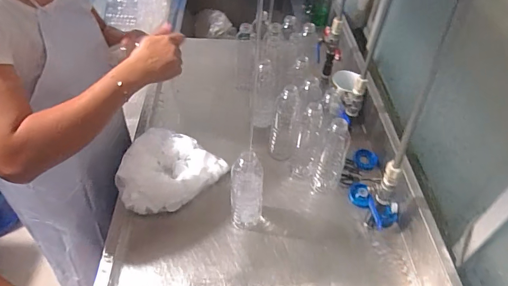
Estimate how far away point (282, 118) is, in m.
0.807
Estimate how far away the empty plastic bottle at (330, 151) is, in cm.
77.1
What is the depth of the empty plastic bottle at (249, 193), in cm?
69.2
